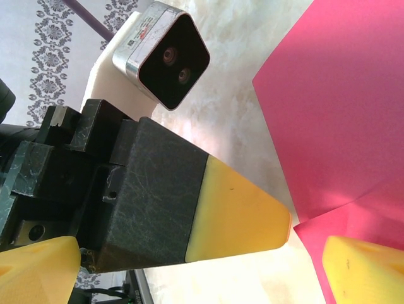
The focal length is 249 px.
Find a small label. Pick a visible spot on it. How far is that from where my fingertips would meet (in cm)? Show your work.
Where the fingertips would meet: pixel (203, 248), depth ≈ 9.3 cm
Small label: pixel (140, 29), depth ≈ 11.3 cm
Forward = object depth - fingertip depth = 11.3 - 9.3 = 2.0 cm
Right of the fingertips ≈ -2.9 cm
Down from the fingertips ≈ -9.3 cm
Distance = sqrt(forward^2 + right^2 + down^2) = sqrt(2.0^2 + (-2.9)^2 + (-9.3)^2) = 9.9 cm
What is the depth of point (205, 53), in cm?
12.9
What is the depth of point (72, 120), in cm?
9.3
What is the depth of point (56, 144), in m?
0.09
